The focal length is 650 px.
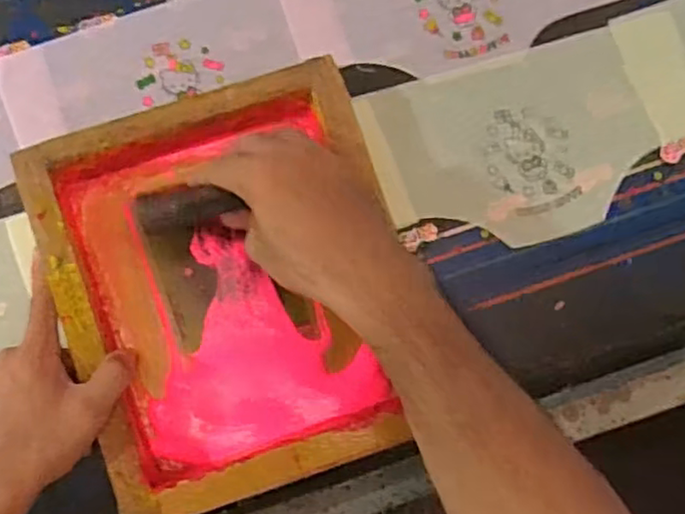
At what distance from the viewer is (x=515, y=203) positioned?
56.2 cm

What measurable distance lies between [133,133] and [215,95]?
0.223 ft

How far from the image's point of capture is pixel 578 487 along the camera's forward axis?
0.37 metres

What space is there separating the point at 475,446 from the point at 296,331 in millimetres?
193

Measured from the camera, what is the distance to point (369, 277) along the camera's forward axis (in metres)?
0.37

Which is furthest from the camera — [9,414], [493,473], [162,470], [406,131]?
[406,131]

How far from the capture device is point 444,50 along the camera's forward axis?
1.876ft

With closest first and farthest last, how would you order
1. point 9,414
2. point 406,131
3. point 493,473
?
point 493,473 < point 9,414 < point 406,131

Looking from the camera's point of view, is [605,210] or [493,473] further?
[605,210]

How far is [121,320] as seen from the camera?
0.48 m

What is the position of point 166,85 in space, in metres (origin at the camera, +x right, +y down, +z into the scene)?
(-0.146, -0.142, 0.525)

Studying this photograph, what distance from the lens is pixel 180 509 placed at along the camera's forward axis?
0.43 meters

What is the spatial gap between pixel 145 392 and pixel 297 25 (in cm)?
32.7

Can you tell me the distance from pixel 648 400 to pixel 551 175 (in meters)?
0.20

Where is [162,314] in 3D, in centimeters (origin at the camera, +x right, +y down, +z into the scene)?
(-14.0, 4.5, 49.0)

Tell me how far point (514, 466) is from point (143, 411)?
0.26 metres

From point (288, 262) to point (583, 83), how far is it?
353 mm

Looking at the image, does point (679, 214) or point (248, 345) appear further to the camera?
point (679, 214)

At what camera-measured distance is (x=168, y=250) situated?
0.50 meters

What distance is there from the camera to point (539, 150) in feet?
1.88

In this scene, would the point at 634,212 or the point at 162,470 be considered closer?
the point at 162,470

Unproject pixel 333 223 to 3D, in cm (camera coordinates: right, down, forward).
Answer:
(-0.6, -1.9, 37.0)

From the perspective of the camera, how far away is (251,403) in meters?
0.50
